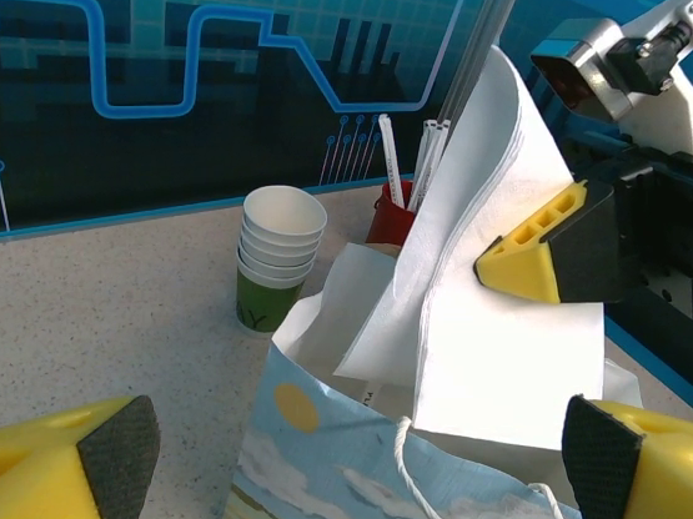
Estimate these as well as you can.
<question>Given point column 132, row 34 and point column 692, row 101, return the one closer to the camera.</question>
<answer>Point column 692, row 101.</answer>
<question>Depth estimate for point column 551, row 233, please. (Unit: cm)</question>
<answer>21.7 centimeters.</answer>
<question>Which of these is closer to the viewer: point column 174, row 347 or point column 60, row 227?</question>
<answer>Point column 174, row 347.</answer>
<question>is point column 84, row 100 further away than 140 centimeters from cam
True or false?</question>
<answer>False.</answer>
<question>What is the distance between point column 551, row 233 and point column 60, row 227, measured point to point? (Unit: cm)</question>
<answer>65.0 centimeters.</answer>
